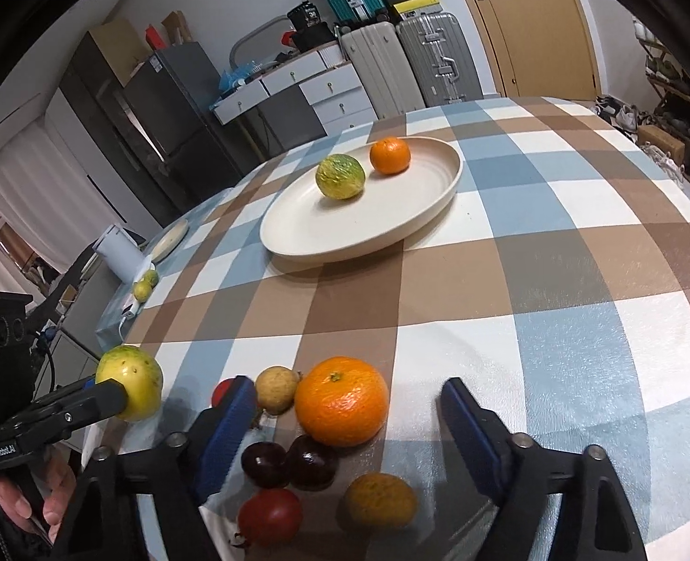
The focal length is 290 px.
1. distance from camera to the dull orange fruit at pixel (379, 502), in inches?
Around 3.1 inches.
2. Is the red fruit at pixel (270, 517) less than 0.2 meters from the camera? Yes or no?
yes
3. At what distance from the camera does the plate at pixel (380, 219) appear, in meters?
The depth is 0.239 meters.
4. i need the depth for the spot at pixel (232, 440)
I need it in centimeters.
8.5 centimeters from the camera.
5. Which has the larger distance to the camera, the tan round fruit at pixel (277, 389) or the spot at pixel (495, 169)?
The spot at pixel (495, 169) is more distant.
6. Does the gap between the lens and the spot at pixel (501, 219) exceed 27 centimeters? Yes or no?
no
